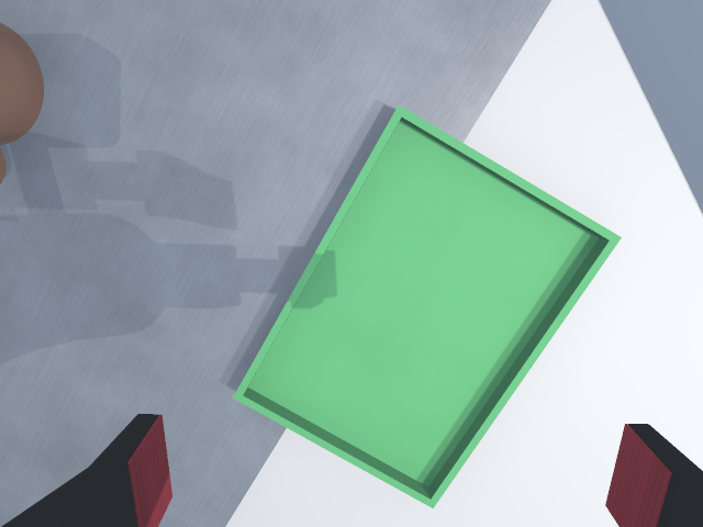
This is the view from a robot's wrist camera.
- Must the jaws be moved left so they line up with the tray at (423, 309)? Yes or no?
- no
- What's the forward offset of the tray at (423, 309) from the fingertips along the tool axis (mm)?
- For the fingertips to be even with the tray at (423, 309), the arm must advance 152 millimetres.
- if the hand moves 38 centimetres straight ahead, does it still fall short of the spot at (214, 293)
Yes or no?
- no
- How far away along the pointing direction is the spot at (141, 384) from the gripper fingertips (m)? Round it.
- Moving straight along its axis, the tool tip reaches the level of the spot at (141, 384) after 0.15 metres.
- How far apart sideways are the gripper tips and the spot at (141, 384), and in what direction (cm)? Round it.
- The lateral move that lines the hand up with the spot at (141, 384) is 14 centimetres to the left.
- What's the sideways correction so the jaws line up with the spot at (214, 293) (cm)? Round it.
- To line the gripper up with the spot at (214, 293), it needs to move 9 centimetres to the left.
